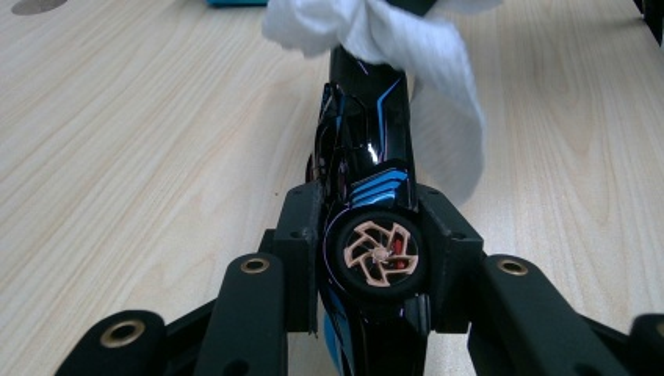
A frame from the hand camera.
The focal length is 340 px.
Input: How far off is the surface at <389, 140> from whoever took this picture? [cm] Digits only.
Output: 9.0
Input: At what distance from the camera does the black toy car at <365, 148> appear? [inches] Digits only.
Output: 3.5
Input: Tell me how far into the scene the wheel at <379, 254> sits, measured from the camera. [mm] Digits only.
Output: 78
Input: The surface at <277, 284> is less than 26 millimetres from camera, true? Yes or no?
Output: no
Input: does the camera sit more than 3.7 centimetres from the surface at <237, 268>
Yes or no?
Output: yes
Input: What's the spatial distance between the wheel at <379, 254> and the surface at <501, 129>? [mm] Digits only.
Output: 149
